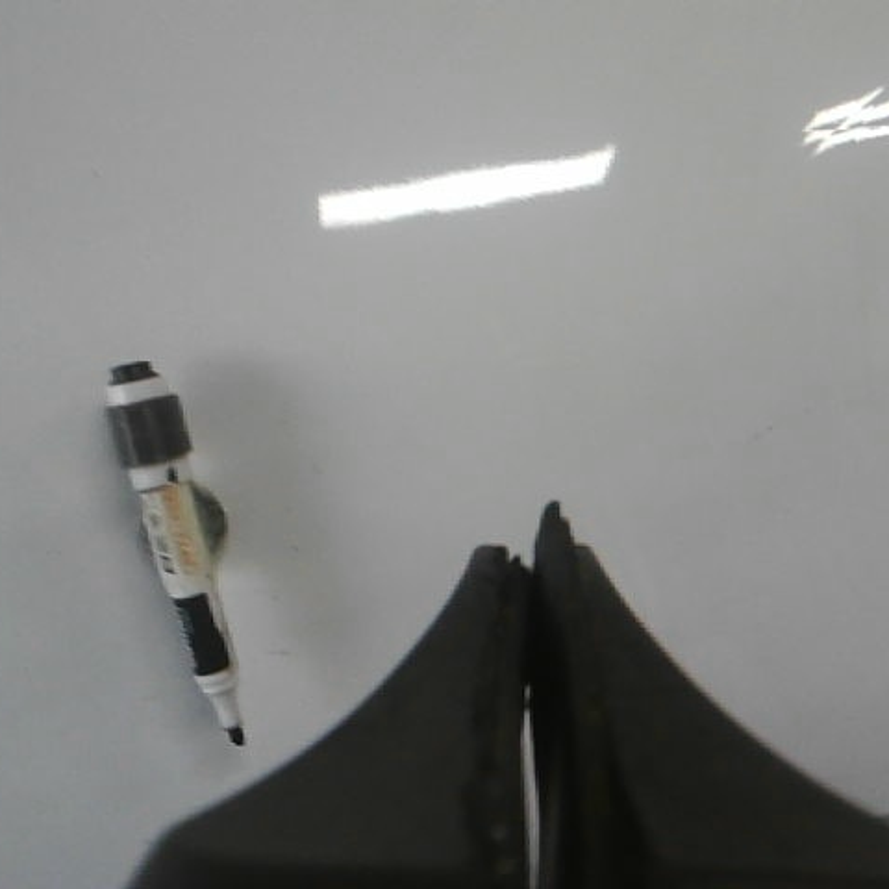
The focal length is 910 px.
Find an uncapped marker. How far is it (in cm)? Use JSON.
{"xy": [176, 525], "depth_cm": 31.5}
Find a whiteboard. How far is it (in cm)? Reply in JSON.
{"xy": [776, 410], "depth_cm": 39.8}
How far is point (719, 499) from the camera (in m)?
0.396
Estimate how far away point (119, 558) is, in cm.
33.5
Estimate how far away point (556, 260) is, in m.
0.368
